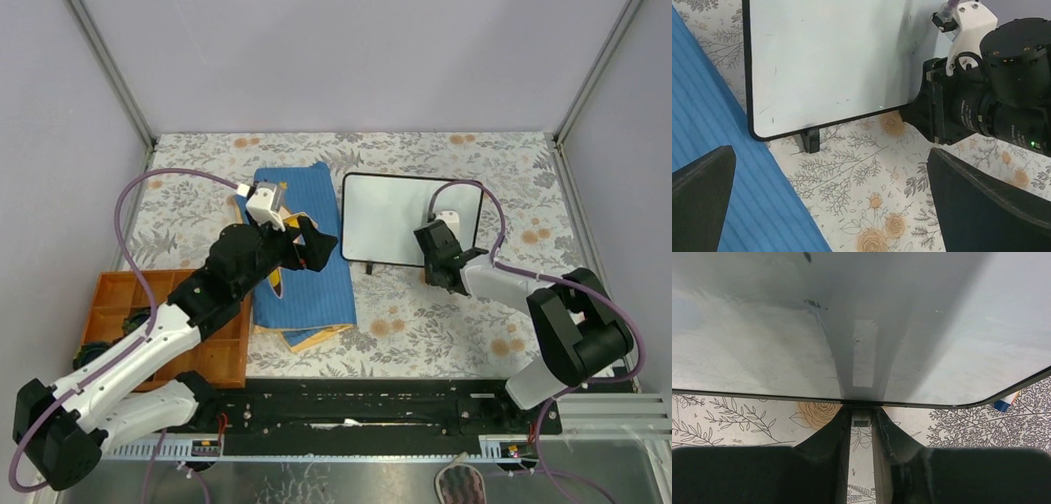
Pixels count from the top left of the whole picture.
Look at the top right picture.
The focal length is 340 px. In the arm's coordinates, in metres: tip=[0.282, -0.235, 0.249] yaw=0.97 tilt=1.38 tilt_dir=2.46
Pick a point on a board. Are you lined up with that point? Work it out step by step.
Board: at (836, 37)
Going straight down, the gripper lands at: (745, 229)
Gap right in the picture ≈ 0.054 m
Gap up in the picture ≈ 0.181 m
Picture right, in the arm's axes = (cos(yaw), sin(yaw)) = (cos(0.97), sin(0.97)) = (0.565, 0.825)
Picture up, in the arm's axes = (-sin(yaw), cos(yaw)) = (-0.825, 0.565)
Move = gap right * picture right + gap up * picture up = 0.054 * (0.565, 0.825) + 0.181 * (-0.825, 0.565) = (-0.119, 0.147) m
Target = tip + move = (0.282, -0.235) + (-0.119, 0.147) = (0.163, -0.088) m
Distance to move = sqrt((-0.119)^2 + 0.147^2) = 0.189 m
Lined up (within 0.02 m)? 0.189 >= 0.02, so no
